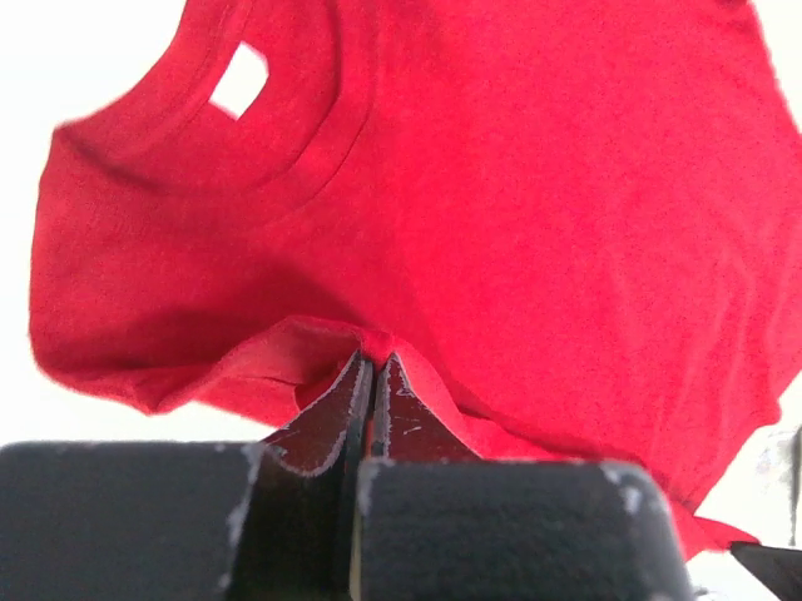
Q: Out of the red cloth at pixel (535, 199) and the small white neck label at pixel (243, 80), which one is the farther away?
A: The red cloth is the farther one.
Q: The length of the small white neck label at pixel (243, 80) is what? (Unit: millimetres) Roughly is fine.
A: That's around 33 millimeters.
